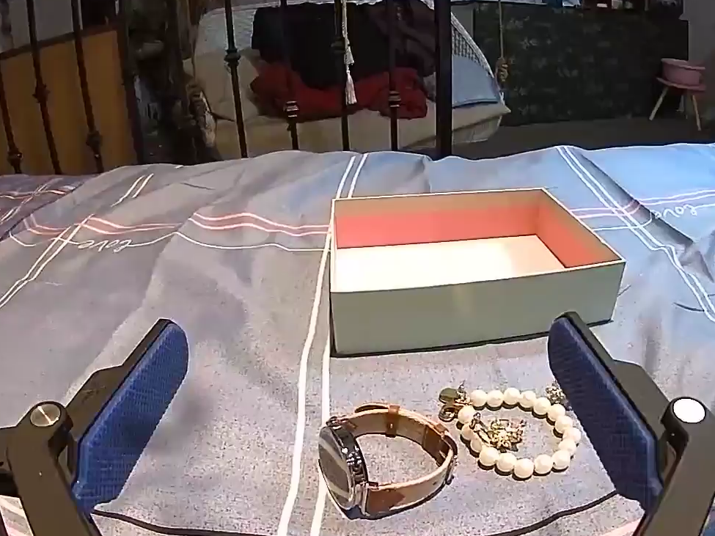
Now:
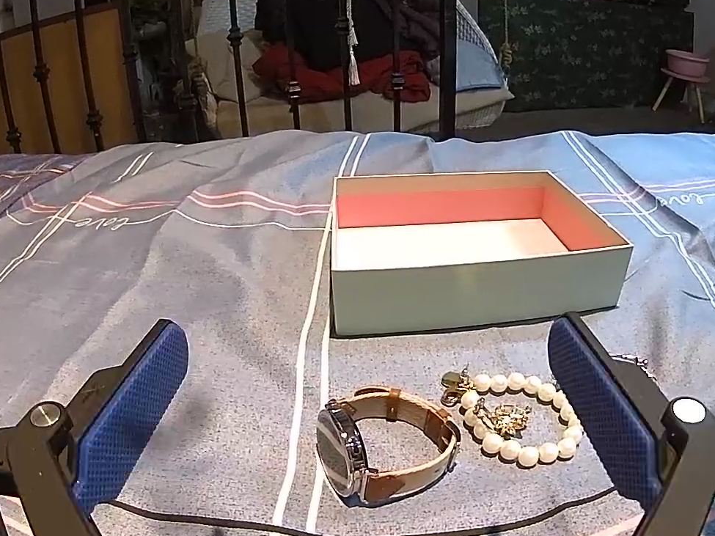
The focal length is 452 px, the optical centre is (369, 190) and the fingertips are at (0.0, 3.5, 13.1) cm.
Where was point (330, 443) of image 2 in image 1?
[332, 459]
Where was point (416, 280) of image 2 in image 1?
[413, 300]
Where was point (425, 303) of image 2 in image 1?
[422, 321]
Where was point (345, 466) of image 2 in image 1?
[346, 480]
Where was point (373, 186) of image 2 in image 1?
[371, 207]
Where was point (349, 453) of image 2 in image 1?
[350, 468]
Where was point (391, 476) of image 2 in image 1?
[390, 489]
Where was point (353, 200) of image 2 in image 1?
[351, 221]
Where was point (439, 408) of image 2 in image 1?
[437, 423]
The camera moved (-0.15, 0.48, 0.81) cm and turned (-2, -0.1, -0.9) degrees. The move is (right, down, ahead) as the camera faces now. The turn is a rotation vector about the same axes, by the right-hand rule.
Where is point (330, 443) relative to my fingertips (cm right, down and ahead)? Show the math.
In image 1: (332, 459)
Lens distortion: too large to triangulate
Depth ~ 16.4 cm
Right of the camera ~ -1.6 cm
Down from the camera ~ 10.4 cm
Offset = (right, down, depth) - fingertips = (-1.6, 10.4, 16.4) - (0.0, 3.5, 13.1) = (-1.6, 6.9, 3.3) cm
Between the fingers? no
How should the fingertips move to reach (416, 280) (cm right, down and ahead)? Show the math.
In image 1: (413, 300)
Lens distortion: small
Without the rotation = (413, 300) rotated by (2, 0.1, 0.9) degrees = (412, 284)
Parallax in x = 412 - 416 = -4 px, too small to triangulate
Depth ~ 25.4 cm
Right of the camera = (x - centre x) * depth / focal length = (416 - 369) * 25.4 / 452 = 2.6 cm
Down from the camera = (y - centre y) * depth / focal length = (280 - 190) * 25.4 / 452 = 5.1 cm
Offset = (right, down, depth) - fingertips = (2.6, 5.1, 25.4) - (0.0, 3.5, 13.1) = (2.6, 1.6, 12.3) cm
Between the fingers? no
